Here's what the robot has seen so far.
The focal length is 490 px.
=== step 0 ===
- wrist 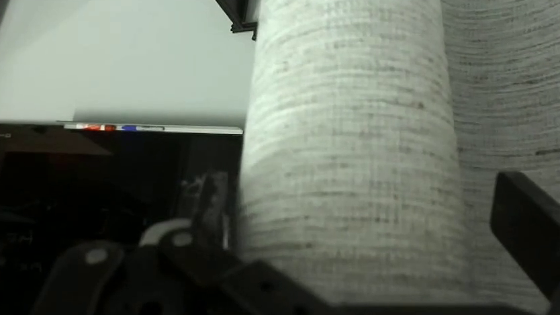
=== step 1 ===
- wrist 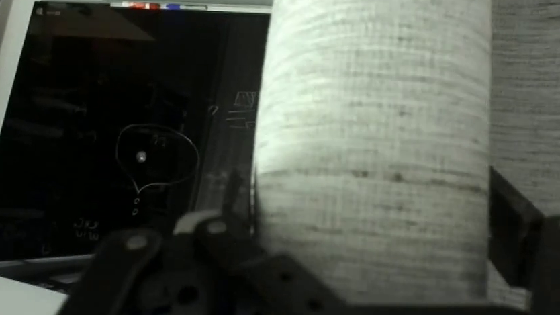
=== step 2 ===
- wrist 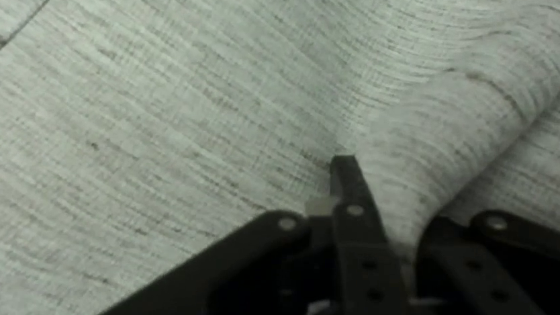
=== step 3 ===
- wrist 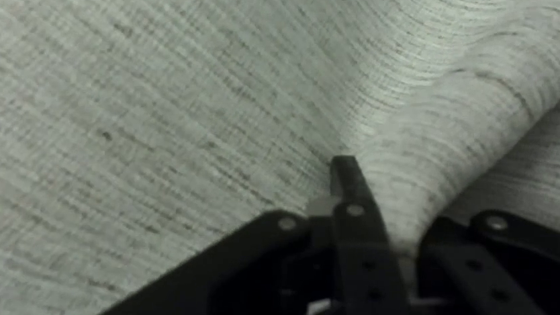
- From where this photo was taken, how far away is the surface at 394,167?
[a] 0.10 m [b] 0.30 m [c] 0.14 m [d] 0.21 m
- c
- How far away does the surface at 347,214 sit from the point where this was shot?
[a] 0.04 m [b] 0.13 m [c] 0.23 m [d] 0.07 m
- b
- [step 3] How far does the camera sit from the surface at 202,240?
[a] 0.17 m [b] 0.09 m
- a
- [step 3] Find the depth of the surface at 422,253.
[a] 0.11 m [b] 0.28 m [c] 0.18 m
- a
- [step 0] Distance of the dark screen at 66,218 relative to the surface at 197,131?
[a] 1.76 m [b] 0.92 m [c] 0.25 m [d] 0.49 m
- d
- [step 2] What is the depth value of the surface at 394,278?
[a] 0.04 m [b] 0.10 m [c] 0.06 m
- b
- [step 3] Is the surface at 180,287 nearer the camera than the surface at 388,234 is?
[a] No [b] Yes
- b
